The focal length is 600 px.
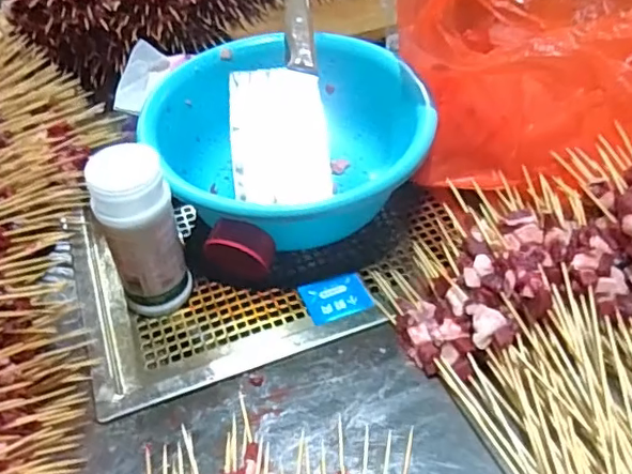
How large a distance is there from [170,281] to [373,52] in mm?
334

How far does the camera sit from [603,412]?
0.43m

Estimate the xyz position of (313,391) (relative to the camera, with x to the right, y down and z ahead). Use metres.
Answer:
(-0.002, 0.126, 0.487)

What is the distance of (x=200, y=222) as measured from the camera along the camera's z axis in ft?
2.14

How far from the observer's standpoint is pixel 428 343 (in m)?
0.49

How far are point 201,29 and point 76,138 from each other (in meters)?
0.27

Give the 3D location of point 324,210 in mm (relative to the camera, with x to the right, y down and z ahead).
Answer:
(8, -26, 585)

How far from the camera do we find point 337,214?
59.2 centimetres

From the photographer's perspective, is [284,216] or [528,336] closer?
[528,336]

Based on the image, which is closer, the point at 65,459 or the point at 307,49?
the point at 65,459

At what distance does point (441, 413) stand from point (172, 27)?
618 millimetres

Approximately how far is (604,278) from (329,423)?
24.1cm

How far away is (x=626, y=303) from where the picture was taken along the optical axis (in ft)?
1.53

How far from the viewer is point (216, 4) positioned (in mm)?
824

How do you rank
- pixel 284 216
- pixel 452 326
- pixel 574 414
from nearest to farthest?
pixel 574 414, pixel 452 326, pixel 284 216

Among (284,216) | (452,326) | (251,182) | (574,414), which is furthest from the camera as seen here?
(251,182)

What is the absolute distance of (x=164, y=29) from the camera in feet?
2.65

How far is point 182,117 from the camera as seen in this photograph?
2.197ft

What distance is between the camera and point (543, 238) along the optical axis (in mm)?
493

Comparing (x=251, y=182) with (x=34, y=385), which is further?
(x=251, y=182)

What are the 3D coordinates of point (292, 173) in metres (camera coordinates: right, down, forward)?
(-0.027, -0.071, 0.672)

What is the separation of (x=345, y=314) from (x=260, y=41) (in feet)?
1.13

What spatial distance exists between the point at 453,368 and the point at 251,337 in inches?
7.13
